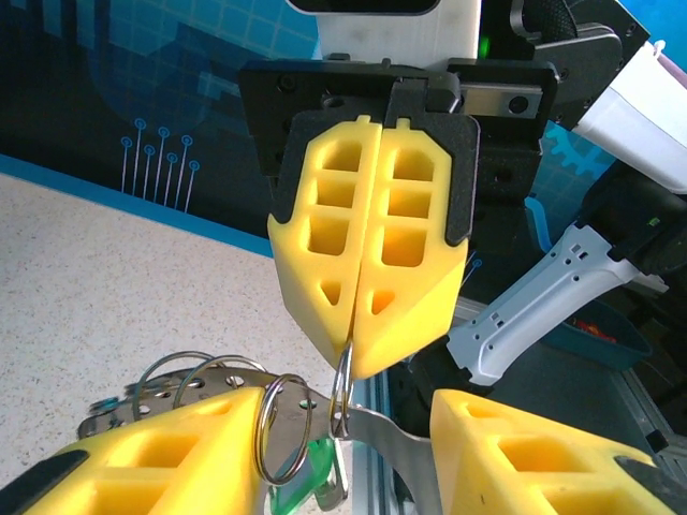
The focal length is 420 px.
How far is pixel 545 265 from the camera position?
16.70 inches

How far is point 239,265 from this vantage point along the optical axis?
679 mm

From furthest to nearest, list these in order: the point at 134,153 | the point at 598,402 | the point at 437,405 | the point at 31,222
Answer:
the point at 598,402 → the point at 134,153 → the point at 31,222 → the point at 437,405

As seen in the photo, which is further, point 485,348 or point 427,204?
point 485,348

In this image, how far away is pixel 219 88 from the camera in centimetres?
61.4

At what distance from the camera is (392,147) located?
0.11m

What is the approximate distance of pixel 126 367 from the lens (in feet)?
1.57

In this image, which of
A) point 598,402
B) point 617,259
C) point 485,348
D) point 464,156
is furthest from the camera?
point 598,402

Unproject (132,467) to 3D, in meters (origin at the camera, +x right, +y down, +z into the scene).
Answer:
(-0.031, 0.031, 0.062)

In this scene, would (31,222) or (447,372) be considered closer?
(447,372)

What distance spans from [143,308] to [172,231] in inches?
6.79

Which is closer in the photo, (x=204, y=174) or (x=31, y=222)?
(x=31, y=222)

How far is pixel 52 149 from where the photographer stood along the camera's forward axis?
0.68m

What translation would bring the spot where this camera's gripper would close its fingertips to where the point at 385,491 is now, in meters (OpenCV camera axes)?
(0.047, 0.235, 0.382)

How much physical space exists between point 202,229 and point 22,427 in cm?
39.6

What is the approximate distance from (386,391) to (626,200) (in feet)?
1.24

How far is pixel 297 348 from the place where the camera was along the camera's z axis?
0.59m

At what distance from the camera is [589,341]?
797 mm

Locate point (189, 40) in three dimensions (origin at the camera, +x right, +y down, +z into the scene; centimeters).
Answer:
(-21.4, -30.1, 57.6)

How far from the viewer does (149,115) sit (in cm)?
64.1

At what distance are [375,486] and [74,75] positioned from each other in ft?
2.29

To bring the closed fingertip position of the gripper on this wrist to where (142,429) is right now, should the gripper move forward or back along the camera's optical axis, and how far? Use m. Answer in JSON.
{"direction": "back", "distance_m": 0.022}

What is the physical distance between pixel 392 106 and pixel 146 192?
2.315ft

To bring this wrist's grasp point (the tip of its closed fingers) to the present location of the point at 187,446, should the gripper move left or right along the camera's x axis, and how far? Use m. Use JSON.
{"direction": "left", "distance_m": 0.028}

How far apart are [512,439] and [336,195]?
69 mm

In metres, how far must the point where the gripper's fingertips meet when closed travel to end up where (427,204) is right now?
0.05

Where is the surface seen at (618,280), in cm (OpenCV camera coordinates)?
(25.9, 2.2, 38.9)
